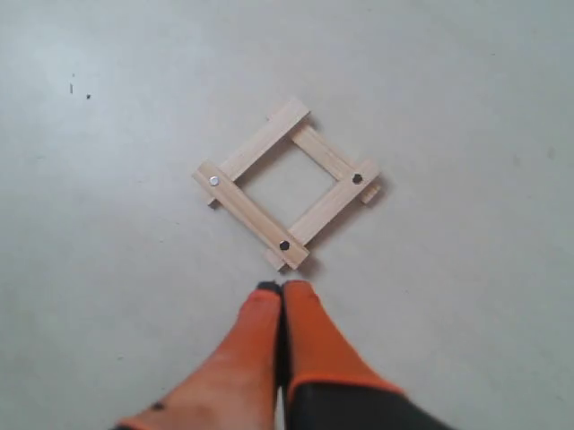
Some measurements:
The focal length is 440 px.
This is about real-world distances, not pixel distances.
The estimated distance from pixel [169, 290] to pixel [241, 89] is 6.7 inches.
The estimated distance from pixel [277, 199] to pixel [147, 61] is 6.3 inches.
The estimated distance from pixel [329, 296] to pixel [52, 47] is 12.2 inches.
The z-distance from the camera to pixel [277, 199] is 13.5 inches.
